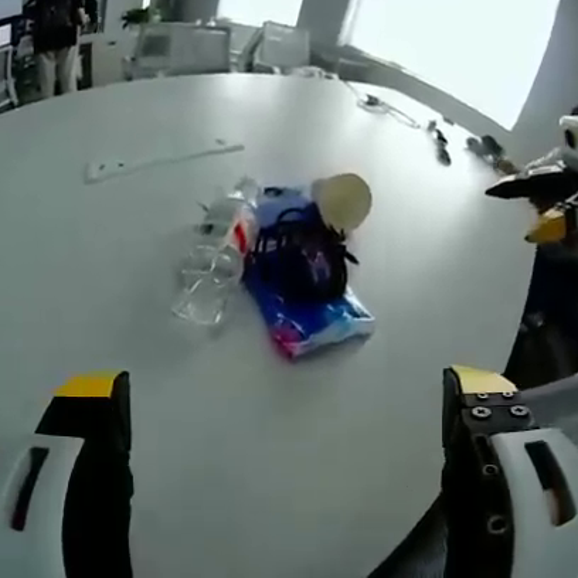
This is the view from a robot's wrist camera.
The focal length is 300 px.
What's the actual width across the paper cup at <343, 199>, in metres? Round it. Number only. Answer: 0.07
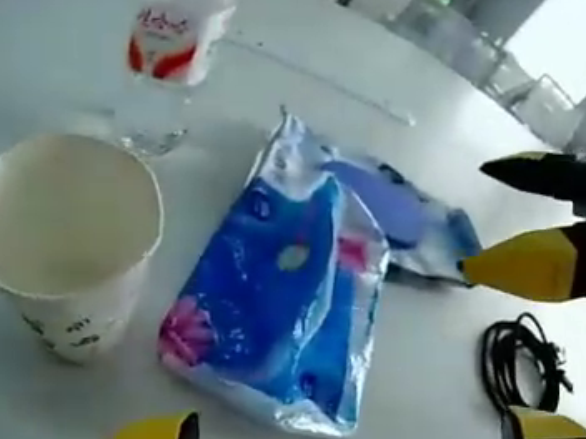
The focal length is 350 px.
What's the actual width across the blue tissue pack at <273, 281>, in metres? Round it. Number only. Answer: 0.11
